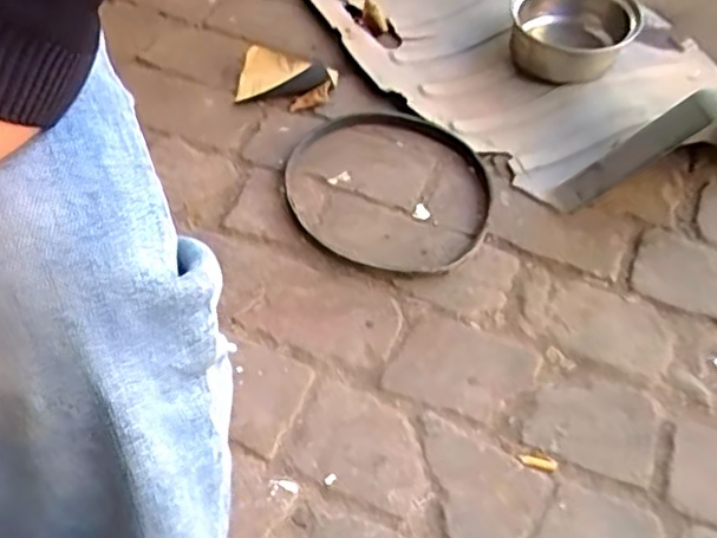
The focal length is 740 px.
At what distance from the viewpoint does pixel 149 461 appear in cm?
25.3

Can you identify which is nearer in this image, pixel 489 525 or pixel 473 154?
pixel 489 525

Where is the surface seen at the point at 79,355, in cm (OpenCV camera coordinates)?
(-9.0, 2.8, 22.5)

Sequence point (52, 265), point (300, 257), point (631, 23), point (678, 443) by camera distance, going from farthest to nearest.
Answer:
point (631, 23), point (300, 257), point (678, 443), point (52, 265)

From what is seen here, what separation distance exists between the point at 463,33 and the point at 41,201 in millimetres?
1102

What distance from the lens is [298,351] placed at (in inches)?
30.97

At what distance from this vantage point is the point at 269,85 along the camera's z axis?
3.473 ft

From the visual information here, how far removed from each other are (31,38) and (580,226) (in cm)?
82.3

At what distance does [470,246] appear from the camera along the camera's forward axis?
36.09 inches

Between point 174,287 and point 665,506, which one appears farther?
point 665,506

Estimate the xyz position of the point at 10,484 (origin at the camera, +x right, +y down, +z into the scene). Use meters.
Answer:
(-0.130, 0.080, 0.256)

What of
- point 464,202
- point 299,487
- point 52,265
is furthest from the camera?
point 464,202

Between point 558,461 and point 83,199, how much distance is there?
0.627 metres

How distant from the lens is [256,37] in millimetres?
1131

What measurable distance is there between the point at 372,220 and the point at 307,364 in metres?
0.225

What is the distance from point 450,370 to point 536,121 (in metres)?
0.424

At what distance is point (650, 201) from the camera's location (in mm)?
984

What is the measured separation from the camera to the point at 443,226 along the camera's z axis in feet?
3.072

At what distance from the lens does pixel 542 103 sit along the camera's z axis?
1068mm

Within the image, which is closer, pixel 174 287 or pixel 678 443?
pixel 174 287

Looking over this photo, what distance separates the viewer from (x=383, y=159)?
98.9cm

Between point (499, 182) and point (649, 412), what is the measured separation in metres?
0.334

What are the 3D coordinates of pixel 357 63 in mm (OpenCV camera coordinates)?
(-8, -292, 1078)
